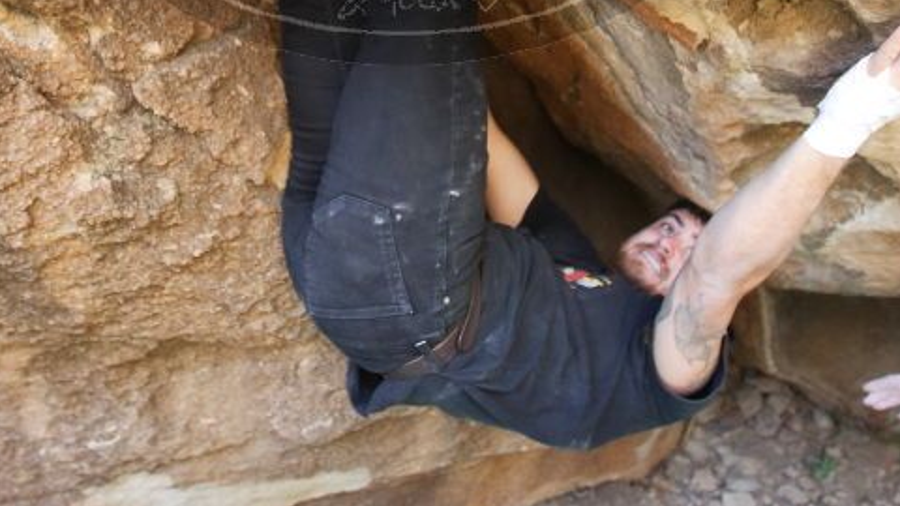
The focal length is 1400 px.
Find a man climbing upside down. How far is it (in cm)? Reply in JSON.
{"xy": [441, 160], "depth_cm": 189.9}
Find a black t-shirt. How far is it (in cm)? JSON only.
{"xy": [550, 347], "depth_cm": 204.8}
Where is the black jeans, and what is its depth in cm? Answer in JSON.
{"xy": [362, 66], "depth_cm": 188.5}
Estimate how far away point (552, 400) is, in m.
2.05
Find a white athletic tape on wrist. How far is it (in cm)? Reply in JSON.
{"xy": [861, 109], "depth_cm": 159.6}
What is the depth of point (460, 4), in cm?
188.7
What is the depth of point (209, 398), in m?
2.15
